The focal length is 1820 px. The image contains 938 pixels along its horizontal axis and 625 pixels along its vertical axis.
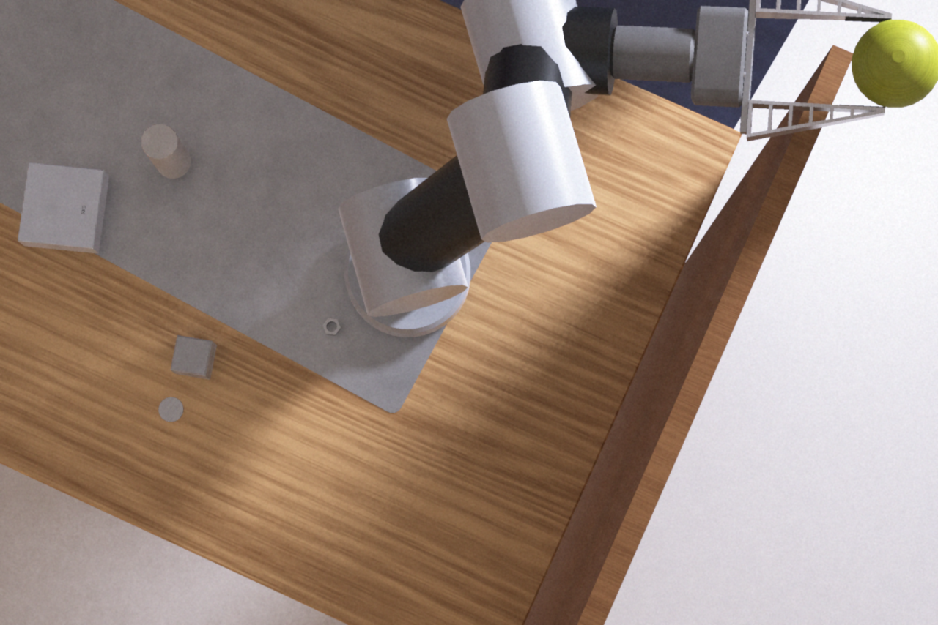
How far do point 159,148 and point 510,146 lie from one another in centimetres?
48.4

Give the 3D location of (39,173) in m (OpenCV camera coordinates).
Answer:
(-0.434, -0.140, 1.839)

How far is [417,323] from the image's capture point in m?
1.812

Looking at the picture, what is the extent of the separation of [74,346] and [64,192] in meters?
0.156

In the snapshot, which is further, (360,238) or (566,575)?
(566,575)

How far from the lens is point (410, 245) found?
1.611 meters

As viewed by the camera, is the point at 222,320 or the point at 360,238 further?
the point at 222,320

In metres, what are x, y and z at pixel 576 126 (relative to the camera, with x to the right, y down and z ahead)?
(0.111, -0.192, 1.879)

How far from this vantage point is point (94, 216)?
6.014 ft

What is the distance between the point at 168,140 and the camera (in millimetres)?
1786

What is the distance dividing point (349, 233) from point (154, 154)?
0.237 m

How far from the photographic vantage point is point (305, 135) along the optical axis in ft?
6.155

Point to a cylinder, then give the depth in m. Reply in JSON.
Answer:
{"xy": [165, 151], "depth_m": 1.784}

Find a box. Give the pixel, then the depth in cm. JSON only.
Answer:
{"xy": [63, 208], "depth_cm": 183.4}

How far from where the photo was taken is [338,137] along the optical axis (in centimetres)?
187.6

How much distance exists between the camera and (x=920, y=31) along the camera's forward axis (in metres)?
1.476

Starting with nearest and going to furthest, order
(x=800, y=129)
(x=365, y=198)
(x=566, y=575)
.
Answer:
(x=800, y=129) → (x=365, y=198) → (x=566, y=575)

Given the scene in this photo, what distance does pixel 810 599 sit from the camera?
2.681 m

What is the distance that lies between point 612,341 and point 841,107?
1.404 feet
